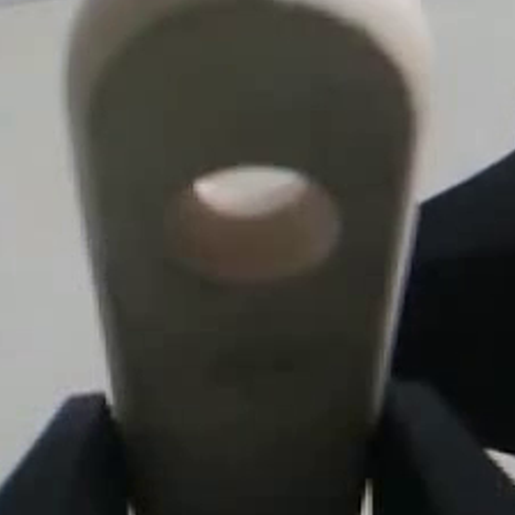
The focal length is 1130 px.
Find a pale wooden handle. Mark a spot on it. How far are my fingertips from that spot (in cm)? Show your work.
Where the fingertips would meet: at (248, 471), depth ≈ 12.0 cm
Pale wooden handle: at (254, 35), depth ≈ 7.3 cm
Forward = object depth − fingertip depth = 7.3 − 12.0 = -4.7 cm
Right of the fingertips ≈ 0.0 cm
Down from the fingertips ≈ -4.1 cm
Total distance = √(forward² + right² + down²) = √((-4.7)² + 0.0² + (-4.1)²) = 6.2 cm
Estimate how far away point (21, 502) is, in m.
0.092
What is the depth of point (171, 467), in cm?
10.7
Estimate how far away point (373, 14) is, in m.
0.075
